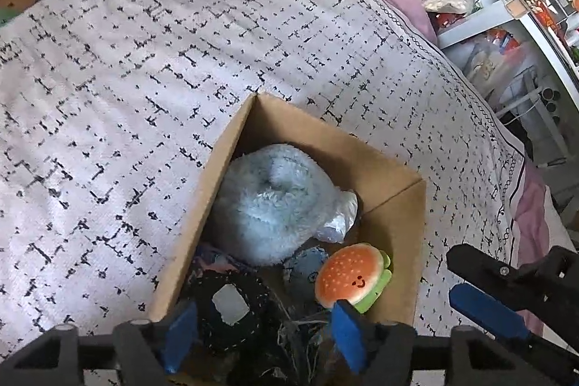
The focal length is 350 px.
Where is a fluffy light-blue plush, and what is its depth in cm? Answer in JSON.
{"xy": [269, 202], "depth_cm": 21.9}
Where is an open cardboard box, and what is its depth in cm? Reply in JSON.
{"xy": [393, 211], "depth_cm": 28.0}
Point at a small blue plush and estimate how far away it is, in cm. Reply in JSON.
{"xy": [304, 269], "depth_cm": 27.7}
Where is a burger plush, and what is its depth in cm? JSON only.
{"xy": [351, 277], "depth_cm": 24.1}
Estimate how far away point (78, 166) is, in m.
0.255
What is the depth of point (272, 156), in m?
0.244
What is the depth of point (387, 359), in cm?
7.8
